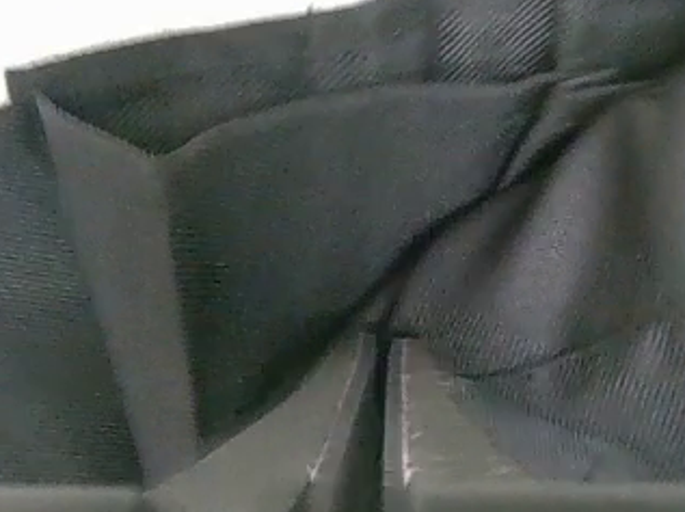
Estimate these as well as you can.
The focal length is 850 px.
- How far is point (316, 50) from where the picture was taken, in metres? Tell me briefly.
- Point (316, 50) is at a depth of 0.147 metres.
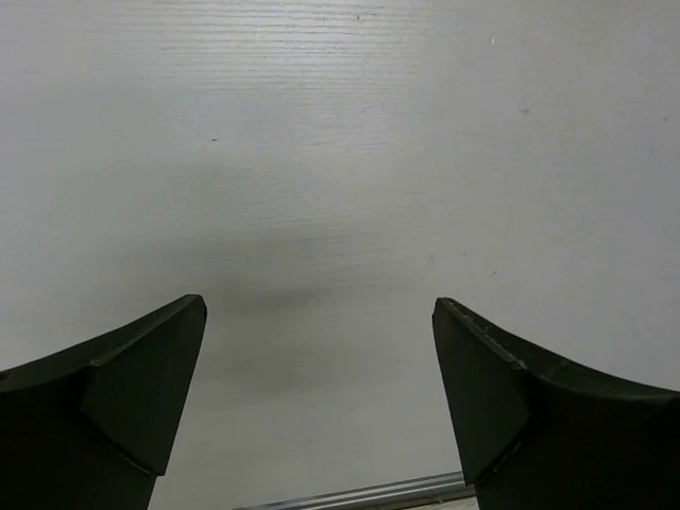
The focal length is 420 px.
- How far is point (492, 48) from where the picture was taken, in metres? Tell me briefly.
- Point (492, 48) is at a depth of 0.267 metres.
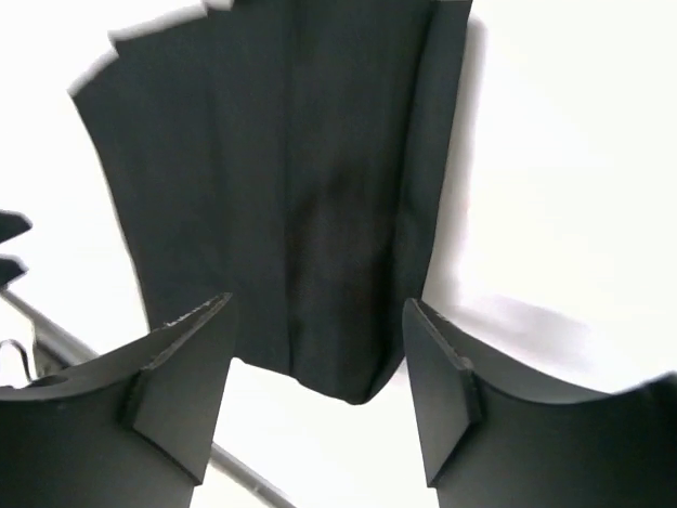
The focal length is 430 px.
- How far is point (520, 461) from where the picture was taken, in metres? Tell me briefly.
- Point (520, 461) is at a depth of 0.061 metres.
